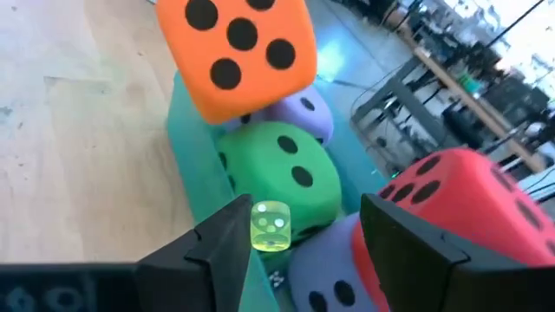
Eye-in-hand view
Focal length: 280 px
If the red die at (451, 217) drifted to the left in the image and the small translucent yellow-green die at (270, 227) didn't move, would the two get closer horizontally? Yes.
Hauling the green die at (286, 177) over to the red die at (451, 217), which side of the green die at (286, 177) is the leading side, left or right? Right.
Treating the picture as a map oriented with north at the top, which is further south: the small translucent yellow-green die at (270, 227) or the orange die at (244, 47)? The small translucent yellow-green die.
